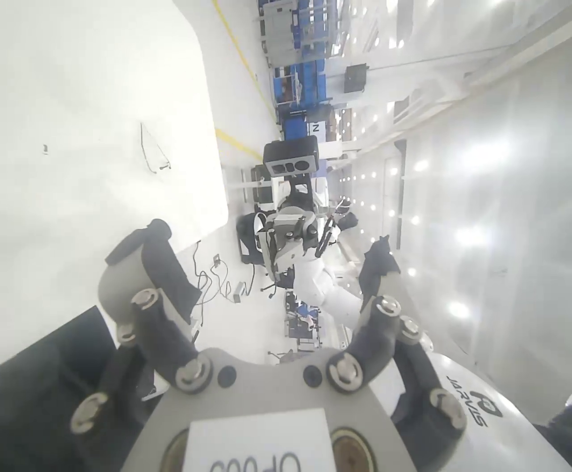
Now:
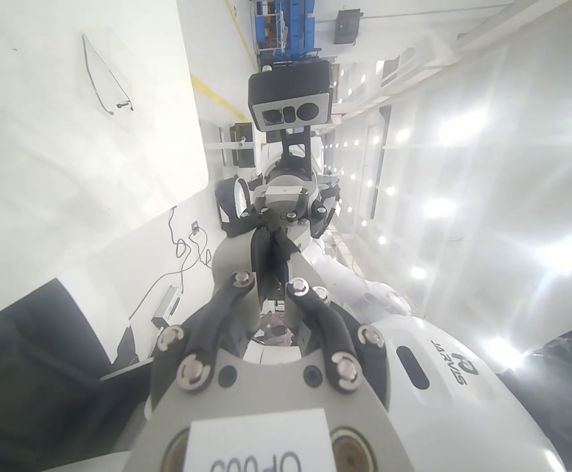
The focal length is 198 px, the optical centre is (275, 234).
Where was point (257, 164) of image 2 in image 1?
[275, 199]
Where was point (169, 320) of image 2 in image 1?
hidden
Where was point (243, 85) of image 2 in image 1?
[262, 134]
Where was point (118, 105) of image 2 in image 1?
[160, 167]
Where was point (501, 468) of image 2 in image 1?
out of view
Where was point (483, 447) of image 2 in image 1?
out of view
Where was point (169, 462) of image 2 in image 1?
on the gripper
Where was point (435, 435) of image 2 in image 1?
out of view
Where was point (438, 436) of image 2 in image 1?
out of view
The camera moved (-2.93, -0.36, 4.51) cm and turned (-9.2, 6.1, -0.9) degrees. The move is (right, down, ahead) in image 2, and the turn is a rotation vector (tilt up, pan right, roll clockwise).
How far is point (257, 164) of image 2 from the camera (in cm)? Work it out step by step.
Same point in image 1: (275, 199)
Lens distortion: small
Corrected for the turn = (275, 199) rotated by (9.2, -6.1, 0.9) degrees = (254, 164)
Shift in x = 254 − 257 = -3 px, too small to triangulate
Depth ≈ 210.8 cm
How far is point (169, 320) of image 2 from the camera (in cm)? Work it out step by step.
Same point in image 1: hidden, so can't triangulate
Depth ≈ 144.3 cm
